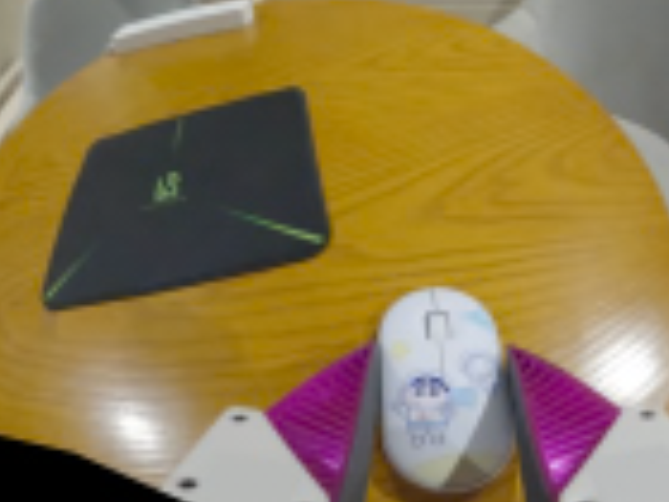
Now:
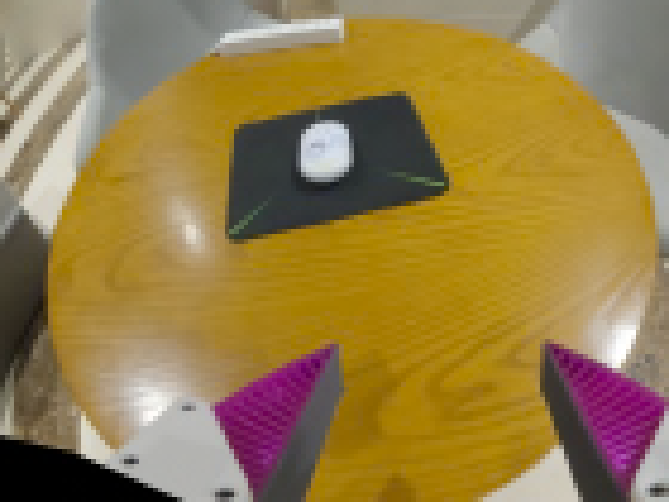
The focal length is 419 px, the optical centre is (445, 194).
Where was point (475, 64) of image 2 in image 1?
[411, 45]
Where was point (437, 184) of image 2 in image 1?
[311, 237]
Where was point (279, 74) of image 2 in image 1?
[161, 71]
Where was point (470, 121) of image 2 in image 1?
[387, 126]
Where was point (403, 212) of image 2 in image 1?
[246, 288]
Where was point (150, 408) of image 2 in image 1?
out of view
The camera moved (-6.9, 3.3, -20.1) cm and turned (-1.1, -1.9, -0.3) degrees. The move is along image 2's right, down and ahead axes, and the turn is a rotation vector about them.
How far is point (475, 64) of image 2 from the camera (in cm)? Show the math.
Match in image 1: (411, 45)
Lens distortion: too large to triangulate
Estimated depth ≈ 64.4 cm
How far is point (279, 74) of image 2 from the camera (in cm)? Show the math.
Match in image 1: (161, 71)
Lens distortion: too large to triangulate
Estimated depth ≈ 62.4 cm
